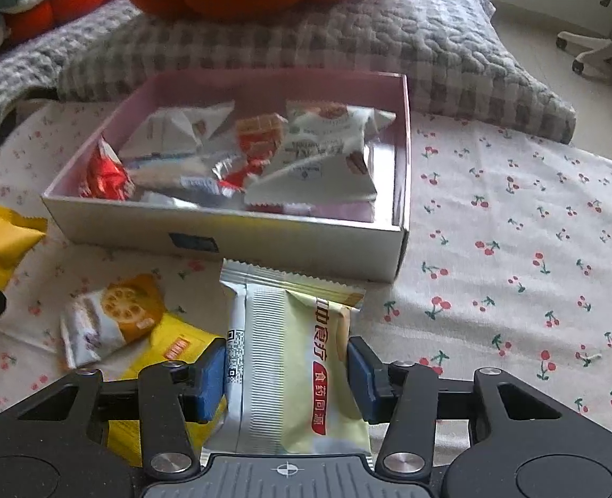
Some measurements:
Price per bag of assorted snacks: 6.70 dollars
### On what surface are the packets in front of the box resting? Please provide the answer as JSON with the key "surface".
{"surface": "white fabric with a red cherry pattern"}

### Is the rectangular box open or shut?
The box is open at the top.

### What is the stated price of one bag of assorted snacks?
The stated price is 6.70 dollars per bag.

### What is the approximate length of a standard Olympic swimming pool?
50 metres

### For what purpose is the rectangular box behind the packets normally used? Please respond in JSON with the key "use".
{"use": "holding and storing items"}

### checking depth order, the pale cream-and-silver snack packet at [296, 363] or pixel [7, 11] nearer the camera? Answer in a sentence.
In the comparison between the pale cream-and-silver snack packet at [296, 363] and pixel [7, 11], the closer to the camera is the pale cream-and-silver snack packet at [296, 363].

